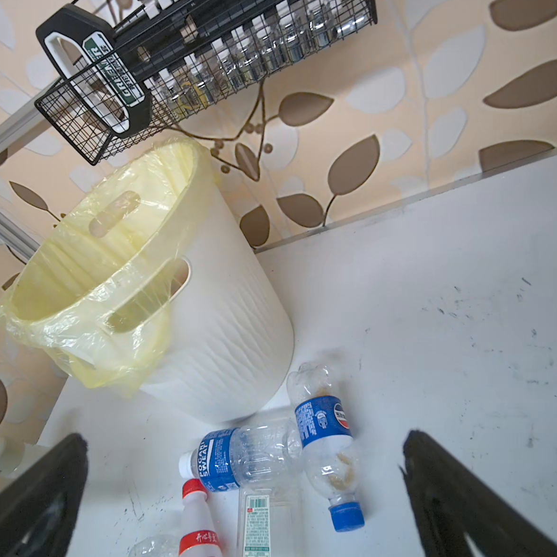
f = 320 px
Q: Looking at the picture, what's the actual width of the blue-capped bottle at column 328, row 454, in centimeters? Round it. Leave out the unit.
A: 5
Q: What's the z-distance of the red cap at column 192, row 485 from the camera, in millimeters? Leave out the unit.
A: 410
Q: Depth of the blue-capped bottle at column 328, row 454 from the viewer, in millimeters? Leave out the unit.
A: 332
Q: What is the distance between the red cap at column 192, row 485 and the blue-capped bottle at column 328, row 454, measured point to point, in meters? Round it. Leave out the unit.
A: 0.19
